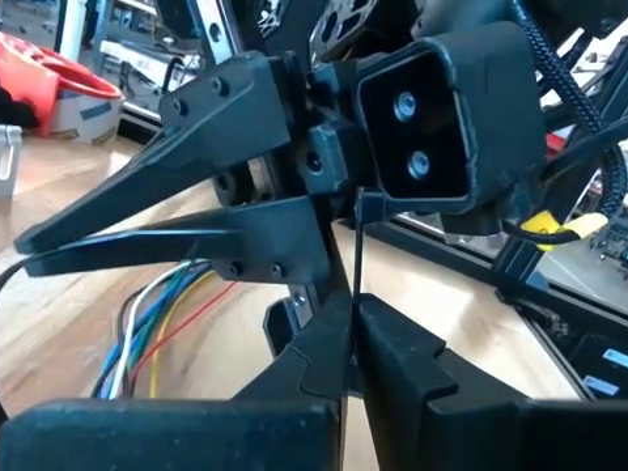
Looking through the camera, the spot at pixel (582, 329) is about 523 mm away.
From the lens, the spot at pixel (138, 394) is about 182 mm away.
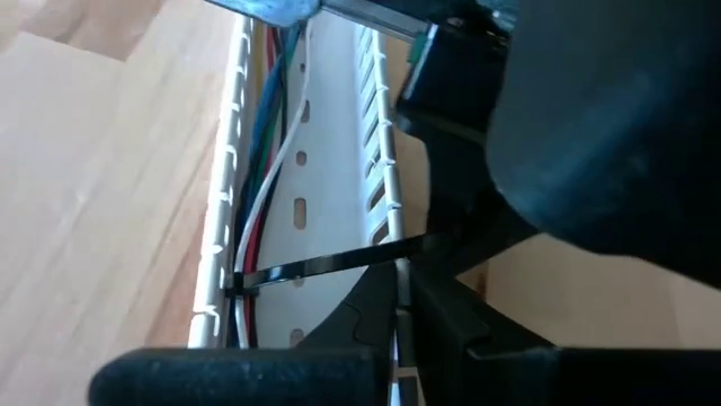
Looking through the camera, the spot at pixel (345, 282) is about 134 mm away.
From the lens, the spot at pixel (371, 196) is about 139 mm away.
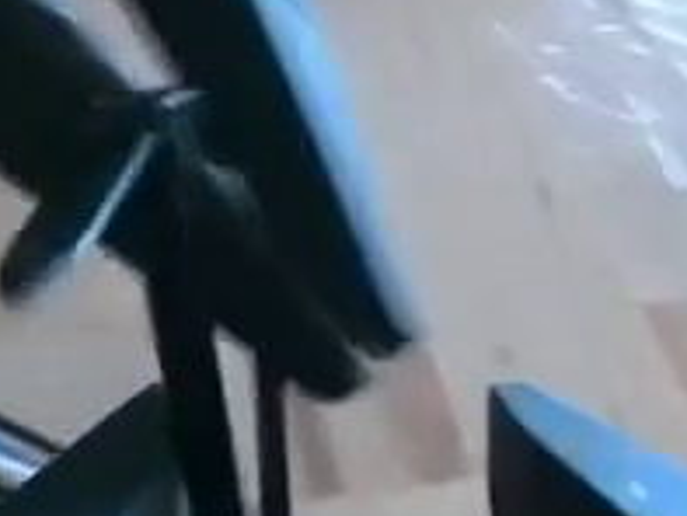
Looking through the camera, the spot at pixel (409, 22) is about 287 mm away.
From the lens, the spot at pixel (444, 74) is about 271 mm away.
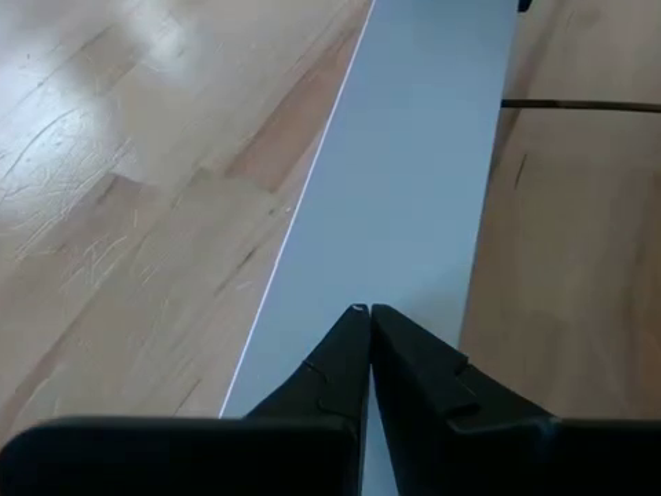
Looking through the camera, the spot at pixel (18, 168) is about 233 mm away.
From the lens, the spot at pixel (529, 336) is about 166 mm away.
